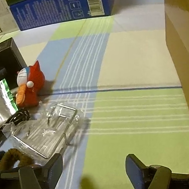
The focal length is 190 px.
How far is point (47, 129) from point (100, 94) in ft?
0.31

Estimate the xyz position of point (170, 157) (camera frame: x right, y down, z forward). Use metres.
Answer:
(0.082, 0.066, 0.182)

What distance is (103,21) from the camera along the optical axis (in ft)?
1.46

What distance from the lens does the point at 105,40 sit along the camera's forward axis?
37.6cm

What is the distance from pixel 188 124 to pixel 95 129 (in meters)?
0.11

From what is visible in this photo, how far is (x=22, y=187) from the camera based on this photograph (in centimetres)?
7.0

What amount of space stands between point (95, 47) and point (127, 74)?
108 mm

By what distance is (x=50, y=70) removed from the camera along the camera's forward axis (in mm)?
343

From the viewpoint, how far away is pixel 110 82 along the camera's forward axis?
28.4 centimetres

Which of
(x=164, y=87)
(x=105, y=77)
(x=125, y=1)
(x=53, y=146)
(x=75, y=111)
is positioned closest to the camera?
(x=53, y=146)

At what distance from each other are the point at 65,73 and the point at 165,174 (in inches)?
10.59

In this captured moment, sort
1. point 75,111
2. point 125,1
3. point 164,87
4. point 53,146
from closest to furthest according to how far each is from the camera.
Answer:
point 53,146, point 75,111, point 164,87, point 125,1

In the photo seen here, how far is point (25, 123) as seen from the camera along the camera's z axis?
0.774 ft

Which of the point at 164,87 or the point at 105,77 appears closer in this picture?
the point at 164,87

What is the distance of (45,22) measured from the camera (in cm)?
50.3

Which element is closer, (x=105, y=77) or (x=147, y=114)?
(x=147, y=114)

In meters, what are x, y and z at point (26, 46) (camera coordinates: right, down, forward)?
(-0.169, -0.122, 0.441)

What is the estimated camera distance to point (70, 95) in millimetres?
283

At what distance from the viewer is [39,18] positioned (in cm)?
49.5

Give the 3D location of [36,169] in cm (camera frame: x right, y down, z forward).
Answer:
(-3.3, 4.2, 9.8)

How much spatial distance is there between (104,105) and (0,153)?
0.15 m

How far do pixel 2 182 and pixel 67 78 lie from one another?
0.25 metres

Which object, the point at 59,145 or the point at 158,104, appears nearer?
the point at 59,145
